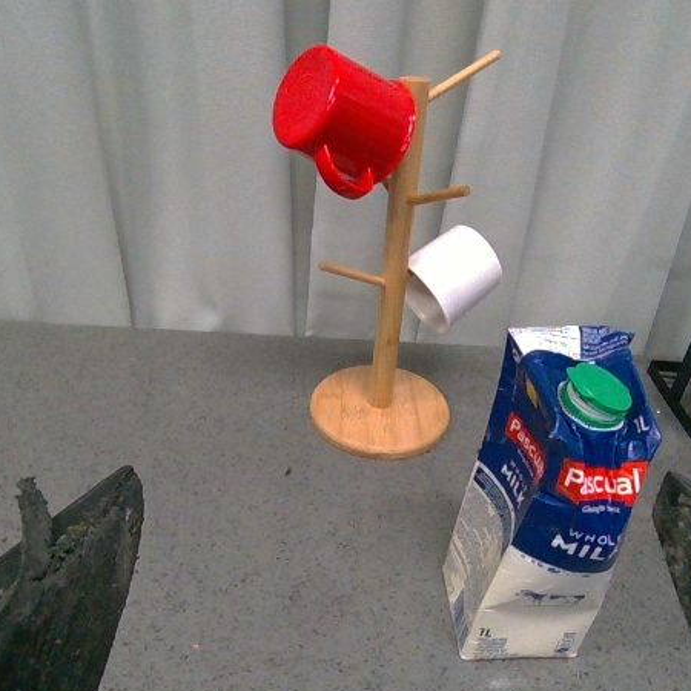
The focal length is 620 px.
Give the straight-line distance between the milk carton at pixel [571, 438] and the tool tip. 19.7 cm away.
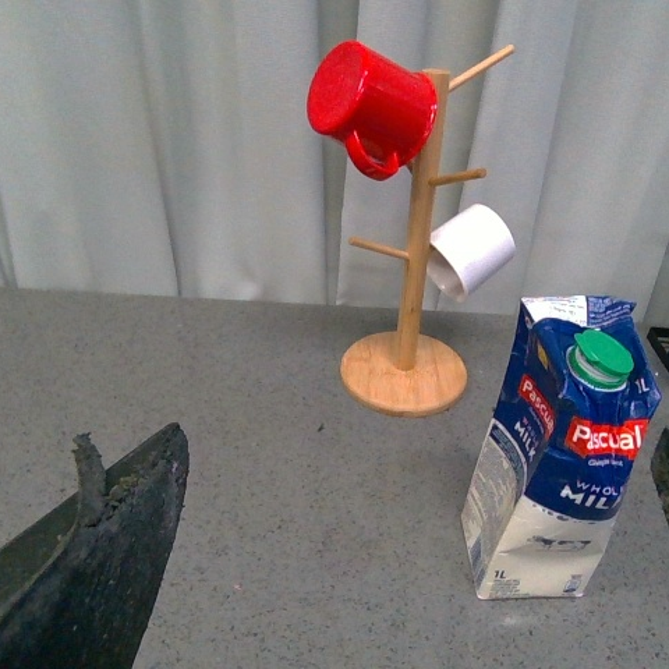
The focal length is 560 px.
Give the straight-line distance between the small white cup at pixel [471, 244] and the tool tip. 41.8 cm away.
